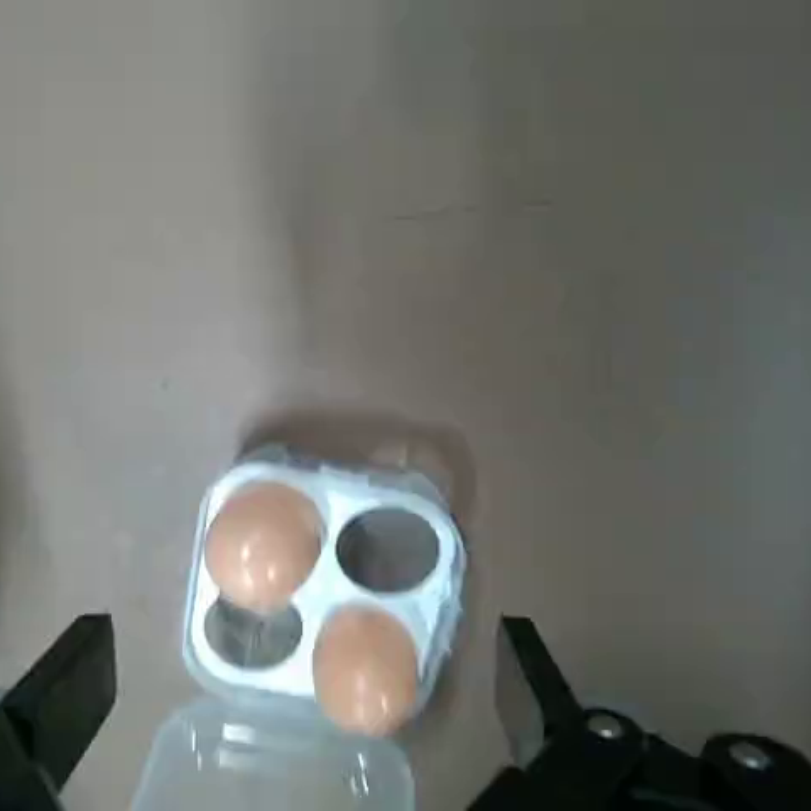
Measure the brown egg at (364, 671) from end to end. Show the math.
Actual size ≈ 4.8 cm
Edge pixels: (364, 607), (364, 734)
Apparent size = 734 - 607 = 127 px
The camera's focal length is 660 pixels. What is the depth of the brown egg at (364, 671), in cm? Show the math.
Depth = focal length × actual size / apparent size = 660 × 4.8 / 127 = 24.9 cm
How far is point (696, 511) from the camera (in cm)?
27.6
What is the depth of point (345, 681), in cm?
25.7
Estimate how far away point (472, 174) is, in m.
0.25
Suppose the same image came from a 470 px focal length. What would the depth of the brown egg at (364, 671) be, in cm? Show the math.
Depth = focal length × actual size / apparent size = 470 × 4.8 / 127 = 17.8 cm
